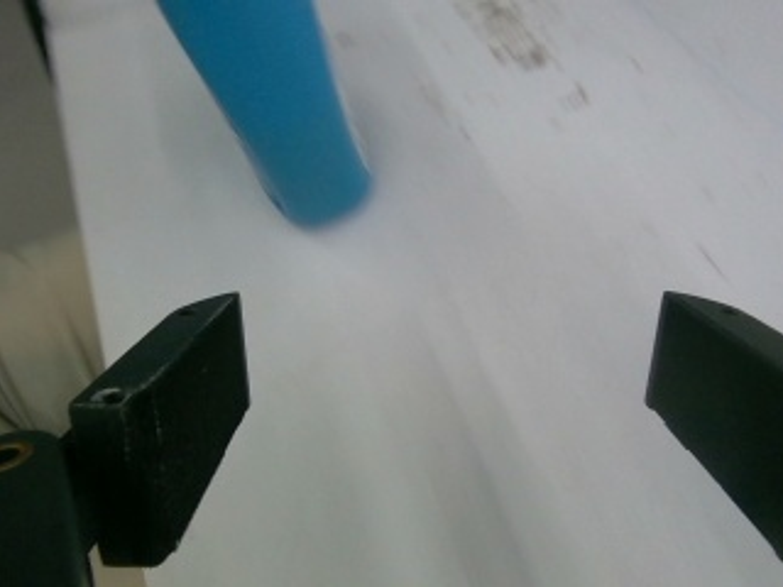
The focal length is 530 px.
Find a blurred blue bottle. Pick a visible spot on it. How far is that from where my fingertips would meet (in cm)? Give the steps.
Where the fingertips would meet: pixel (440, 324), depth ≈ 11.2 cm
Blurred blue bottle: pixel (272, 99), depth ≈ 17.2 cm
Forward = object depth - fingertip depth = 17.2 - 11.2 = 6.0 cm
Right of the fingertips ≈ -4.9 cm
Down from the fingertips ≈ -7.0 cm
Distance = √(forward² + right² + down²) = √(6.0² + (-4.9)² + (-7.0)²) = 10.4 cm
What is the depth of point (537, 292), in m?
0.208
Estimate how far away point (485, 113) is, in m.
0.251
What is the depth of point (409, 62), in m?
0.274
